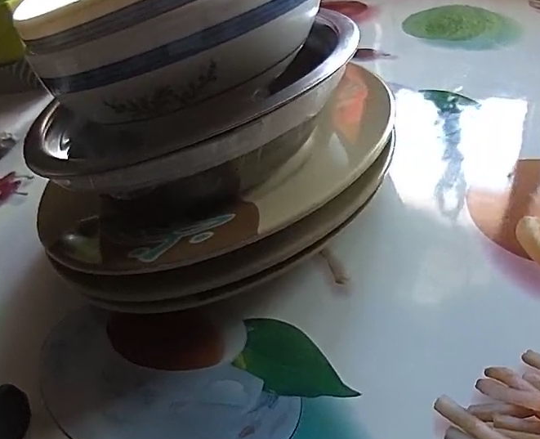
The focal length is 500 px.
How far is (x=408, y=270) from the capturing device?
6.28 inches

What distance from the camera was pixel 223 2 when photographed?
0.428 ft

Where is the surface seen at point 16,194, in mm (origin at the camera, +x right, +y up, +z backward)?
(-162, 22, -290)

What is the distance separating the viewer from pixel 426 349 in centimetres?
13.4

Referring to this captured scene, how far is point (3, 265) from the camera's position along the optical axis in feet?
0.77

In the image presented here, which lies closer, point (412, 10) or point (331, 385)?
point (331, 385)

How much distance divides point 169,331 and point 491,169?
0.14 meters

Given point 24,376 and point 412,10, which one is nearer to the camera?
point 24,376

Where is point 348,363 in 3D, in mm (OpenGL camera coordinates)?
(22, -41, -138)

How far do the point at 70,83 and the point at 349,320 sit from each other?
0.11 m

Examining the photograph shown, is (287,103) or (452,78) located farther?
(452,78)

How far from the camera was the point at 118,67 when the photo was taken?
5.31 inches

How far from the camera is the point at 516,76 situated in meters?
0.25

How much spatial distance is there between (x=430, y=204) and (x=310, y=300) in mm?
60

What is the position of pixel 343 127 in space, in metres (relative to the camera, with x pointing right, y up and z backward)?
(0.026, 0.035, -0.184)

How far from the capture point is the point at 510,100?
233 millimetres

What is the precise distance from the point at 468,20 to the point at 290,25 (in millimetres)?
253

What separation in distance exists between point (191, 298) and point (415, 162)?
0.363 ft

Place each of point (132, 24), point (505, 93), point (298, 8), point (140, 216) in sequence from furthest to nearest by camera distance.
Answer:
point (505, 93) → point (140, 216) → point (298, 8) → point (132, 24)

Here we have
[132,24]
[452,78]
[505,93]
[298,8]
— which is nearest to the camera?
[132,24]

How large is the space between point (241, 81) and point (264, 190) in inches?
1.39

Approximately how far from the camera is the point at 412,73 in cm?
27.5

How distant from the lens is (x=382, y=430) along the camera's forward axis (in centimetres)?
11.9
